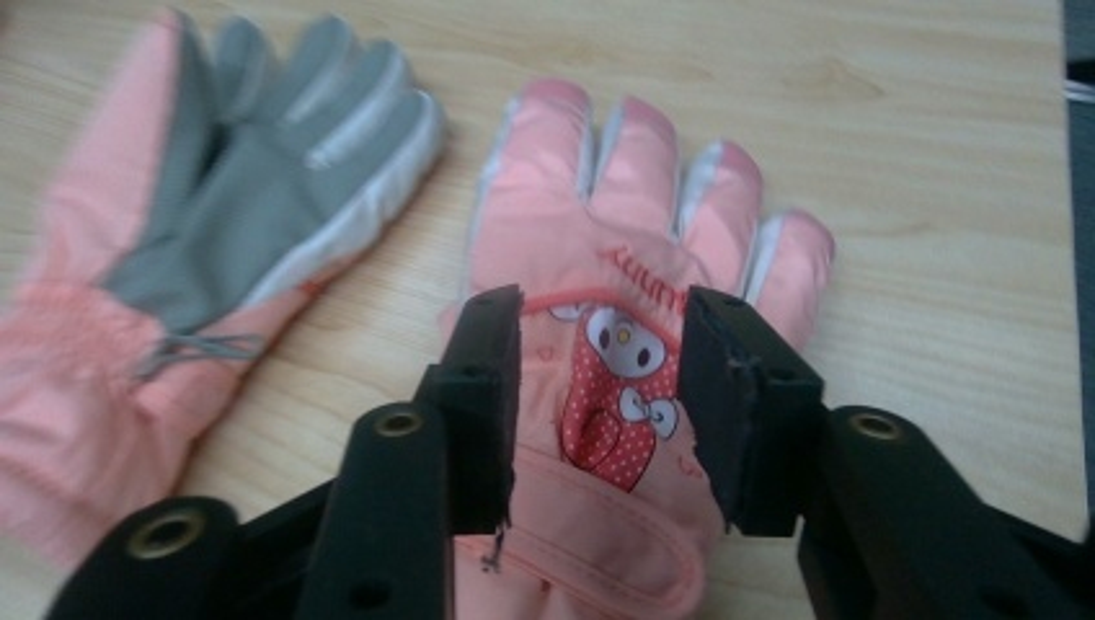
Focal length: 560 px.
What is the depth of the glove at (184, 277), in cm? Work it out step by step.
Actual size: about 9.0 cm
Opposite edges: (56, 177), (268, 343)
Apparent size = sqrt((268 - 56)^2 + (343 - 177)^2) = 269 px
Depth = focal length * actual size / apparent size = 560 * 9.0 / 269 = 18.7 cm
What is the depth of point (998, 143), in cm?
20.3
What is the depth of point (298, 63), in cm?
22.8
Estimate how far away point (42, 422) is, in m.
0.15
